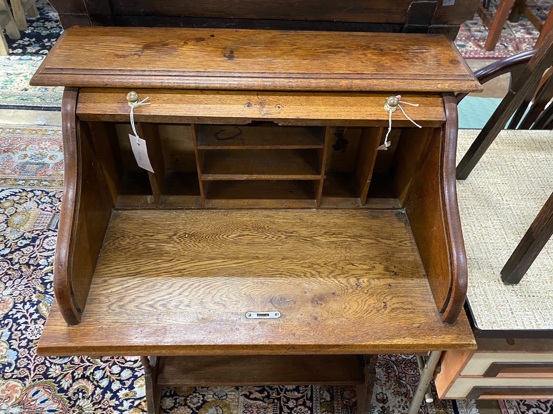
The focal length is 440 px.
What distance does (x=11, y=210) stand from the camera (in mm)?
2184

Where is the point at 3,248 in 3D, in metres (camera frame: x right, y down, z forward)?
(-1.26, 0.19, 2.02)

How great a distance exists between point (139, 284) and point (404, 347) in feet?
2.23

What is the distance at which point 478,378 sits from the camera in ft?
4.35

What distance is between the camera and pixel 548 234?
113 cm

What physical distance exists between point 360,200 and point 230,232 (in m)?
0.41

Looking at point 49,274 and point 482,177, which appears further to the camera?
point 49,274

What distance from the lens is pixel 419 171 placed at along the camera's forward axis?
1.23 metres

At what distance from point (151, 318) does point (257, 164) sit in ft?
1.69

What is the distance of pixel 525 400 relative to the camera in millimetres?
1632

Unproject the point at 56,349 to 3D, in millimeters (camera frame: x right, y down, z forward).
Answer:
(-506, 329, 1006)

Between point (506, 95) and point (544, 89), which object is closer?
point (506, 95)

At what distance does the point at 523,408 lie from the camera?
1617 mm

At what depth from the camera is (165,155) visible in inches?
54.4

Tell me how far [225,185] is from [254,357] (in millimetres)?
627

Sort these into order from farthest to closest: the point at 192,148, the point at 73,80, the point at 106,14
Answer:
the point at 192,148
the point at 106,14
the point at 73,80

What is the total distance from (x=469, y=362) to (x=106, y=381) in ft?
4.12

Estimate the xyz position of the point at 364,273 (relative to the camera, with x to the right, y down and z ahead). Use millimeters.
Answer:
(238, 181, 1201)

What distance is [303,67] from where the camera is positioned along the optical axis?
1.05 m

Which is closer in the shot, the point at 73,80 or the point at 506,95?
the point at 73,80

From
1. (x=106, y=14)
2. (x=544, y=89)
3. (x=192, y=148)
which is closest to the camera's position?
(x=106, y=14)

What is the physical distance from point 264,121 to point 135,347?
0.61 m

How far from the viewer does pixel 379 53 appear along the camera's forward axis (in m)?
1.11
